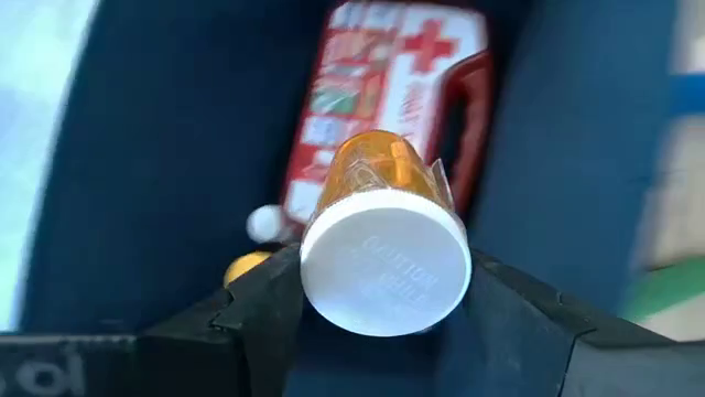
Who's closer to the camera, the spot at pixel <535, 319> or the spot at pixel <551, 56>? The spot at pixel <535, 319>
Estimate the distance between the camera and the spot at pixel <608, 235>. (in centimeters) 15.7 centimetres
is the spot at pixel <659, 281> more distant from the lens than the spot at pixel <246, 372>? Yes
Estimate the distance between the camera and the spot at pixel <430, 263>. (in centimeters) 9.3 centimetres
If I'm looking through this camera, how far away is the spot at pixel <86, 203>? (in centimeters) 22.7 centimetres
